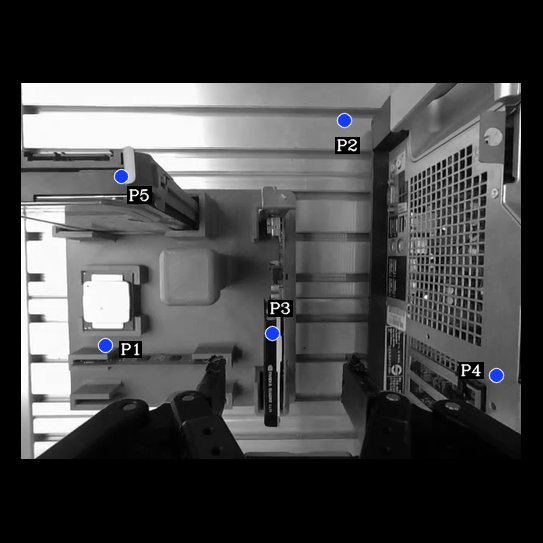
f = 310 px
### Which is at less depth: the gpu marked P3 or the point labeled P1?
The gpu marked P3.

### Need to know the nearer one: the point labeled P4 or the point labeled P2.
The point labeled P4.

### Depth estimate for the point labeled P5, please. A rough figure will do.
140 millimeters.

